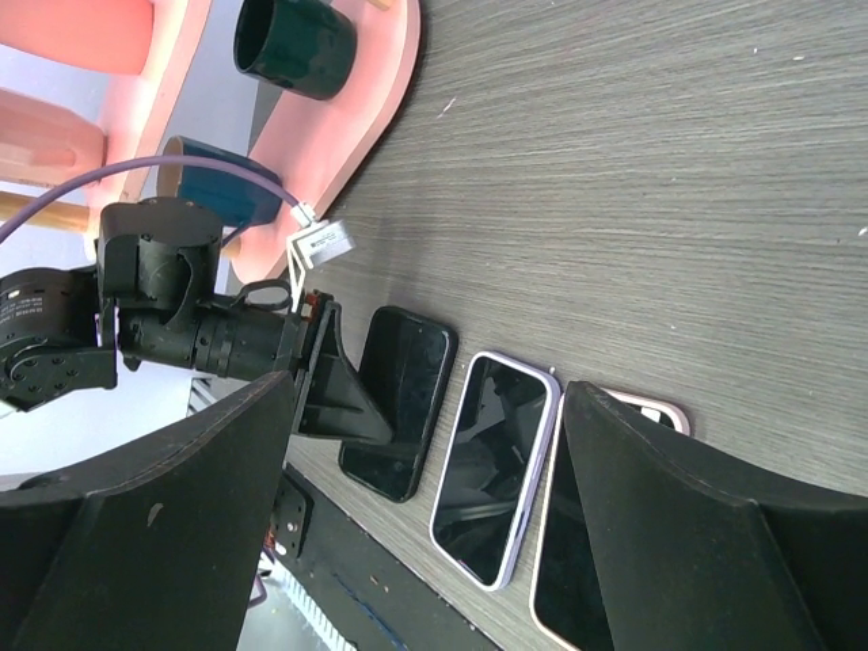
> Approach-axis distance from fingertips to the black phone case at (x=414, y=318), please.
~8 inches.
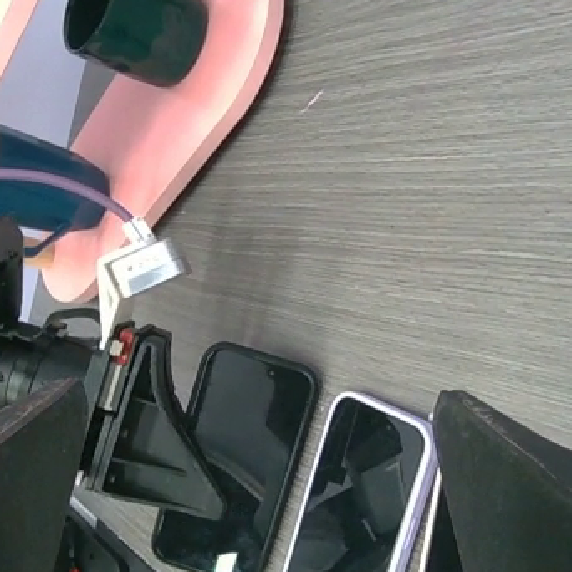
> Approach-axis distance from fingertips to the black phone case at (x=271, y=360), please.
~7 inches.
